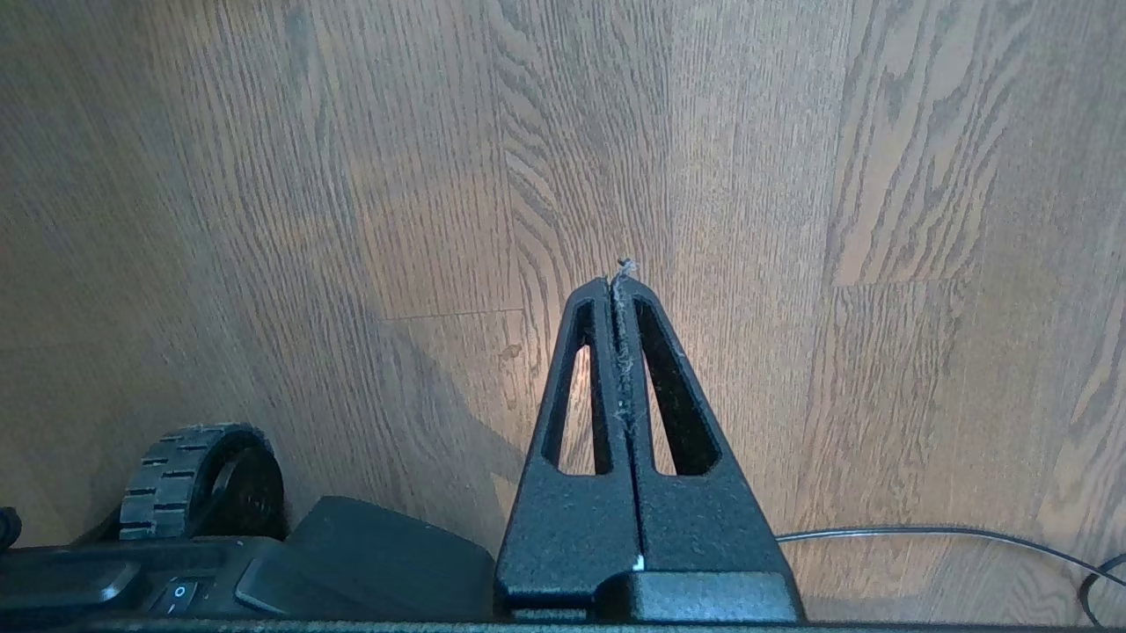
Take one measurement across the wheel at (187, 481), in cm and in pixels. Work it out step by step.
Real span ≈ 12.2 cm
Edge pixels: (129, 482), (282, 480)
Apparent span = √((282 - 129)² + (482 - 480)²) = 153 px
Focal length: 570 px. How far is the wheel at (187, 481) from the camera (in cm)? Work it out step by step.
Depth = focal length × real span / apparent span = 570 × 12.2 / 153 = 45.5 cm
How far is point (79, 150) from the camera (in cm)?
43.3
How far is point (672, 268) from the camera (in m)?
0.463
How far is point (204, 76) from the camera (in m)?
0.410
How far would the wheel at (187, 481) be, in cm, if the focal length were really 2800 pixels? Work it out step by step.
Depth = focal length × real span / apparent span = 2800 × 12.2 / 153 = 223.3 cm
